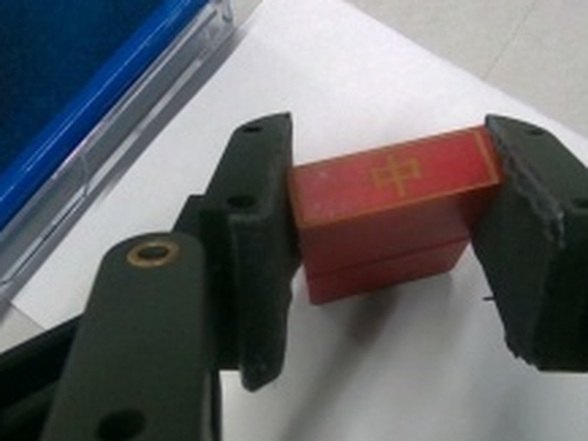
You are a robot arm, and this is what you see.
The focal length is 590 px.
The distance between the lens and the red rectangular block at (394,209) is eight centimetres.
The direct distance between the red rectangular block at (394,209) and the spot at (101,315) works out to four centimetres.
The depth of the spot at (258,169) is nine centimetres.
